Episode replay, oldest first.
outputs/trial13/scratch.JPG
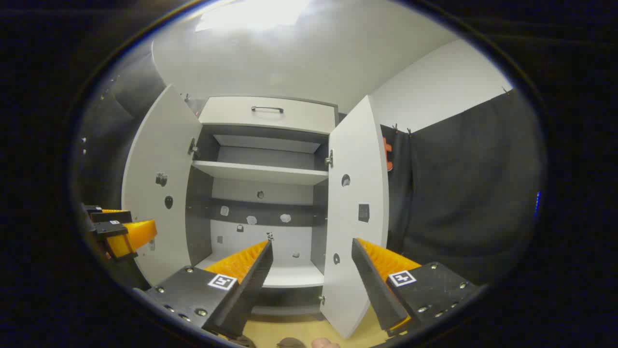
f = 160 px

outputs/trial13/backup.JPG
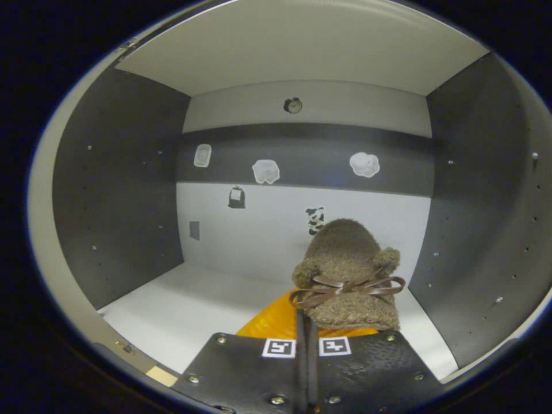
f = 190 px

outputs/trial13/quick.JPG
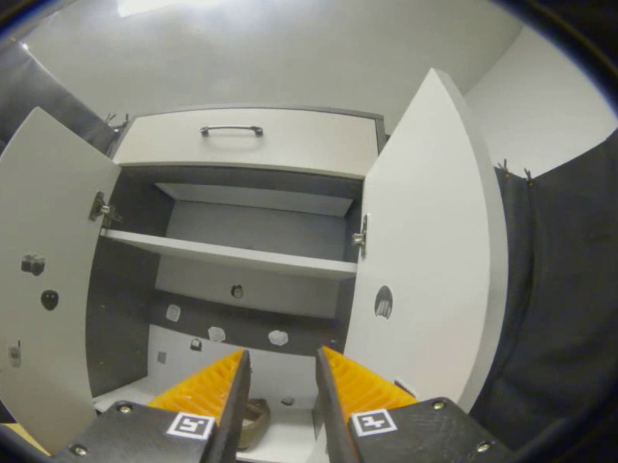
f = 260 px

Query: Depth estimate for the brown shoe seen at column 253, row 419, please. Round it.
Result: 15 inches
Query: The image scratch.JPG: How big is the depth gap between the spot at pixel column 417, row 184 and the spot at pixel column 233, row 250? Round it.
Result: 12 inches
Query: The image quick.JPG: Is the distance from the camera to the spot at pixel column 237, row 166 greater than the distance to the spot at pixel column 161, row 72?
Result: no
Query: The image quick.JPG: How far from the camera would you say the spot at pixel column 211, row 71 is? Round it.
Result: 46 inches
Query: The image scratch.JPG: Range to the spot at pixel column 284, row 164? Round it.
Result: 30 inches
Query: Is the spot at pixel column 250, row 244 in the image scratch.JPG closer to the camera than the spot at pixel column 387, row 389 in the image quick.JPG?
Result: no
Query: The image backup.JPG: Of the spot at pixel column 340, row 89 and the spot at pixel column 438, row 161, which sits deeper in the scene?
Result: the spot at pixel column 340, row 89
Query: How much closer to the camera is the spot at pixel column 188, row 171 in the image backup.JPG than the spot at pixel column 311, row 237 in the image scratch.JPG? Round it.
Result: 15 inches
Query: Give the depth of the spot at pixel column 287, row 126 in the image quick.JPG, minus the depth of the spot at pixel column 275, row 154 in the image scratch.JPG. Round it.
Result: -13 inches
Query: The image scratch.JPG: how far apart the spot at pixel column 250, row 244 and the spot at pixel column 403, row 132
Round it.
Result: 53 inches
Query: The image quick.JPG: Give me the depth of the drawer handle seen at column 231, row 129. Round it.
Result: 16 inches
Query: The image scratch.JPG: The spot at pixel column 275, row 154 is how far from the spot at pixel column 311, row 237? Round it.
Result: 19 inches
